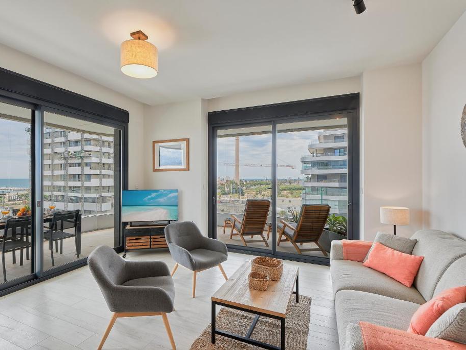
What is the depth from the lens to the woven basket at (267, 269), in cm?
235.0
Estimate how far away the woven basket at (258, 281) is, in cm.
208.2
